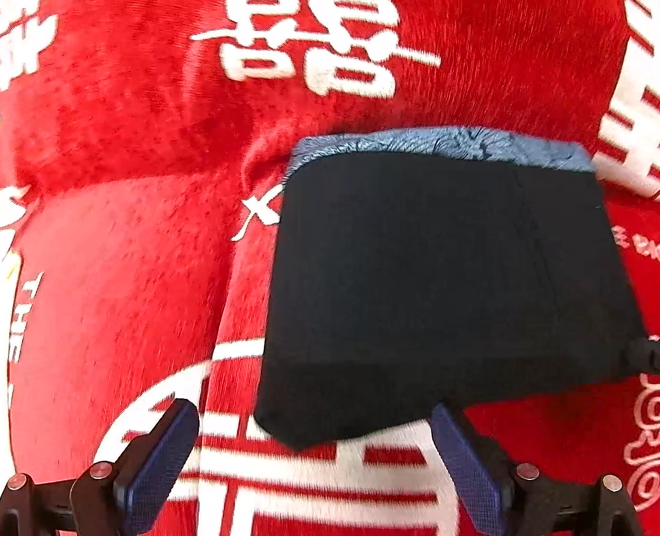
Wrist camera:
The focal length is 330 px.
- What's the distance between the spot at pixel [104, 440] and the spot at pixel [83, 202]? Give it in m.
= 0.266
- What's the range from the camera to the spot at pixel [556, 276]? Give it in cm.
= 17.4
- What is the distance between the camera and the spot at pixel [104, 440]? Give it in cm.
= 19.2
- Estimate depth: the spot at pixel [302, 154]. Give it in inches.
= 9.2
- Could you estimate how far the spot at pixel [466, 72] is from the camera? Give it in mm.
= 199
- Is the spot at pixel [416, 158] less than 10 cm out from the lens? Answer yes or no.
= no
